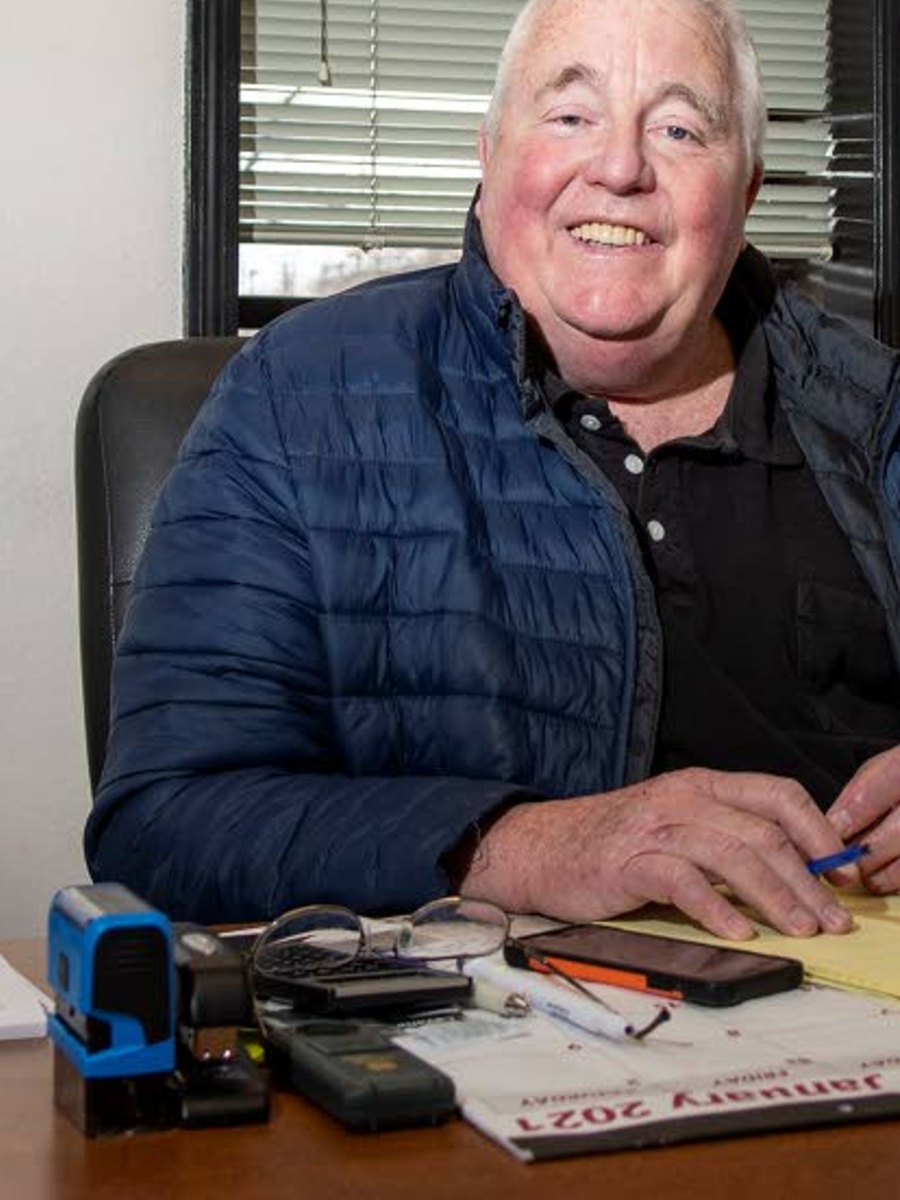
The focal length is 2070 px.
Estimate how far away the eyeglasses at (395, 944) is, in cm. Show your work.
Edge pixels: (249, 945), (509, 929)
Real size parallel to the image plane ≈ 13.3 cm
Size in the image = √((509 - 249)² + (945 - 929)²) = 260 px
Depth = focal length × real size / size in the image = 2070 × 13.3 / 260 = 105.9 cm
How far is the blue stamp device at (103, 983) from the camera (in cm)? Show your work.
Edge pixels: (108, 885), (116, 1080)
Real size parallel to the image plane ≈ 7.6 cm
Size in the image = √((116 - 108)² + (1080 - 885)²) = 195 px
Depth = focal length × real size / size in the image = 2070 × 7.6 / 195 = 80.7 cm
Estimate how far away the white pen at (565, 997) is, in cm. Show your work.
Edge pixels: (461, 966), (660, 1027)
Real size parallel to the image plane ≈ 9.6 cm
Size in the image = √((660 - 461)² + (1027 - 966)²) = 208 px
Depth = focal length × real size / size in the image = 2070 × 9.6 / 208 = 95.5 cm
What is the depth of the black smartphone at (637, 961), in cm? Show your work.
Edge pixels: (513, 938), (790, 991)
Real size parallel to the image plane ≈ 13.3 cm
Size in the image = √((790 - 513)² + (991 - 938)²) = 282 px
Depth = focal length × real size / size in the image = 2070 × 13.3 / 282 = 97.6 cm
